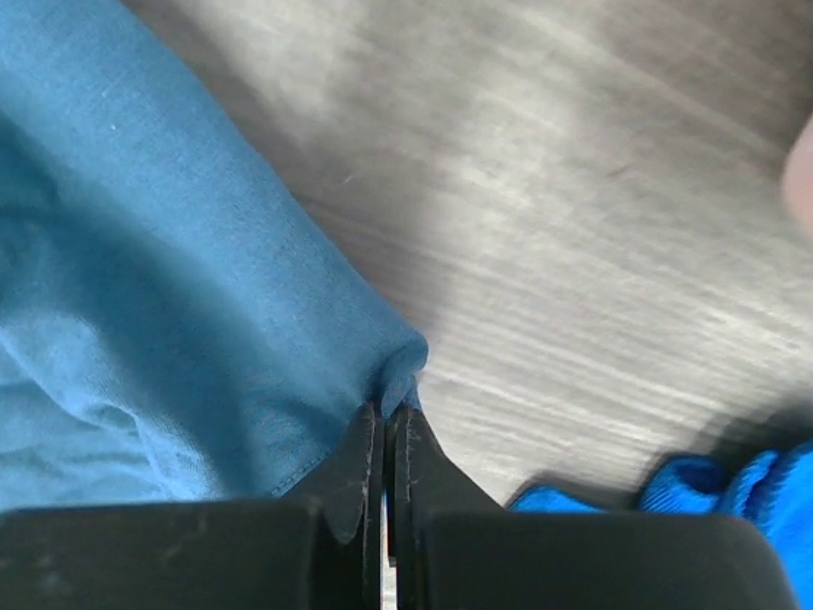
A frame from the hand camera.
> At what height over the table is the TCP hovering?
21 millimeters.
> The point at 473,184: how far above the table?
0 millimeters.
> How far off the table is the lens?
139 millimeters.
